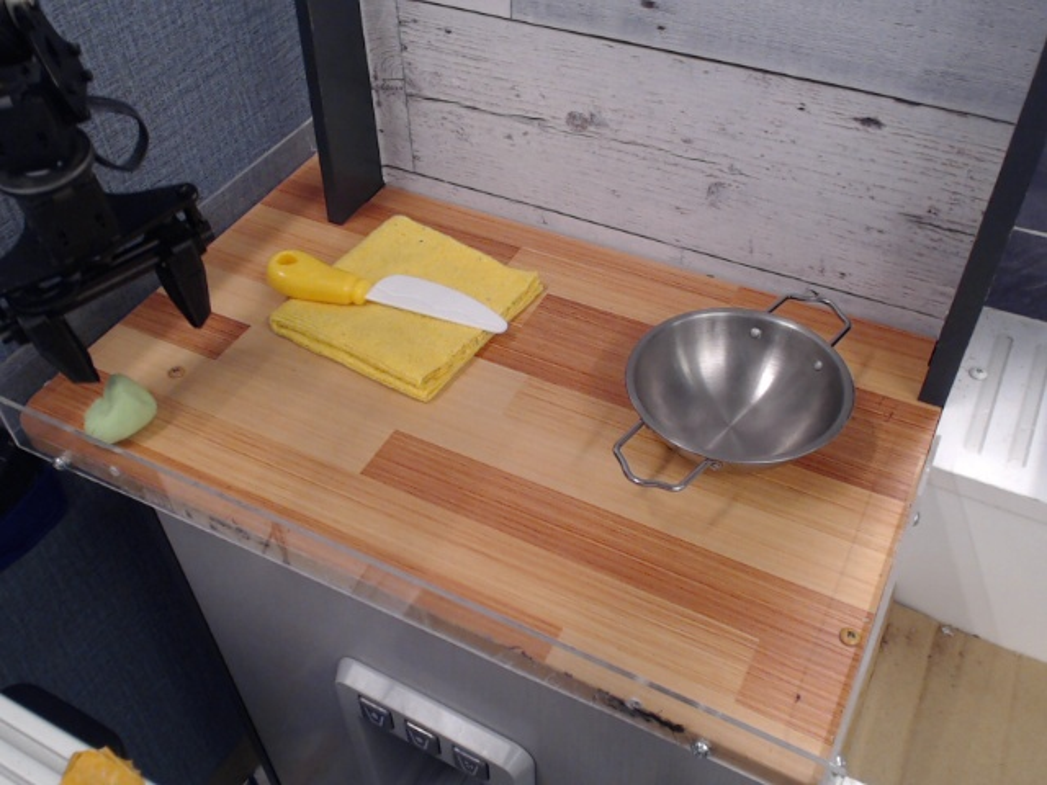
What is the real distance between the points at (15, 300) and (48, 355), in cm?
2.7
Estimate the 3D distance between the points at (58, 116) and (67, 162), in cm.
1.7
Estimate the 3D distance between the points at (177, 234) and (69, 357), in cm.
7.1
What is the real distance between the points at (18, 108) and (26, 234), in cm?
8.2
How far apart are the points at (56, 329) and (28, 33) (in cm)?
13.2
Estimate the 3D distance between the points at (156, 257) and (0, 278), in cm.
6.3
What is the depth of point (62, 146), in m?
0.371
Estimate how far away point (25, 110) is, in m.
0.356
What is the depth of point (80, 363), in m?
0.442
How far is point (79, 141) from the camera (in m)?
0.387
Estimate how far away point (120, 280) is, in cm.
43.8
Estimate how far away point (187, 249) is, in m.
0.438
